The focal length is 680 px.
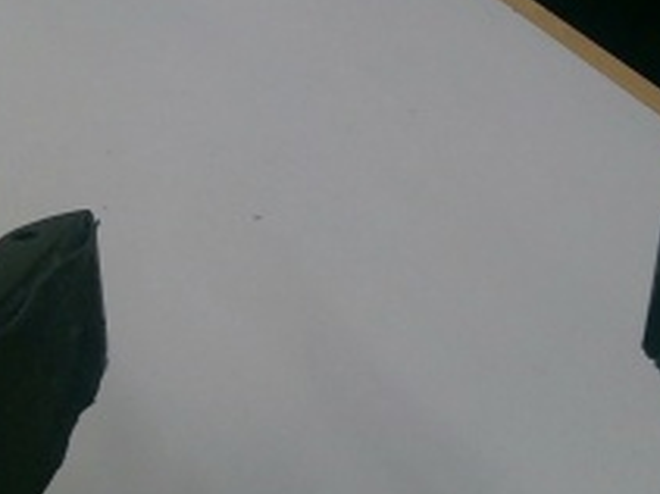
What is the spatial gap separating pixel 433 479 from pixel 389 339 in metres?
0.045

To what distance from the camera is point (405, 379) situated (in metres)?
0.206

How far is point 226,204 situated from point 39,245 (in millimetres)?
146

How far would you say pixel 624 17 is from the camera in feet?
5.341

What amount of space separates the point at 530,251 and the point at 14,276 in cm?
22.6

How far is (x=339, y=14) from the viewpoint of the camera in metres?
0.350

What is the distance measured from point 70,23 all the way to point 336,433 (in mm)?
193

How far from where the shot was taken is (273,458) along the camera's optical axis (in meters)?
0.176

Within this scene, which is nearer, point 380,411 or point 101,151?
point 380,411

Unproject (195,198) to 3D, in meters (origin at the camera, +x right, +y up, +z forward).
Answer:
(-0.045, 0.016, 0.226)

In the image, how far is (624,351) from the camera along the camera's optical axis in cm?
24.9

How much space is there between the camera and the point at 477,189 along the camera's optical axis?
0.286 m

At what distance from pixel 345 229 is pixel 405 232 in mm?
24

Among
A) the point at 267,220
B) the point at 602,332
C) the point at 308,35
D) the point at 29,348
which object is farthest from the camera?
the point at 308,35

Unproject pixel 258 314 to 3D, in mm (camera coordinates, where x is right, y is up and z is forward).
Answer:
(-21, -20, 203)

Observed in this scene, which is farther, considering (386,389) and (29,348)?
(386,389)

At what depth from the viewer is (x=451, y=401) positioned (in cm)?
20.7

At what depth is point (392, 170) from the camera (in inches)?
10.83

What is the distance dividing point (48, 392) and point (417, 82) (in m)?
0.279

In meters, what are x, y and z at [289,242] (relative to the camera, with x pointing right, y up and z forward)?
(-0.014, 0.002, 0.228)

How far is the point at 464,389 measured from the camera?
0.696 ft

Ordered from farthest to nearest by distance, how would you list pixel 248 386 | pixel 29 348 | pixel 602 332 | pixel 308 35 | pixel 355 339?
1. pixel 308 35
2. pixel 602 332
3. pixel 355 339
4. pixel 248 386
5. pixel 29 348

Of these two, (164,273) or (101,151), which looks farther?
(101,151)
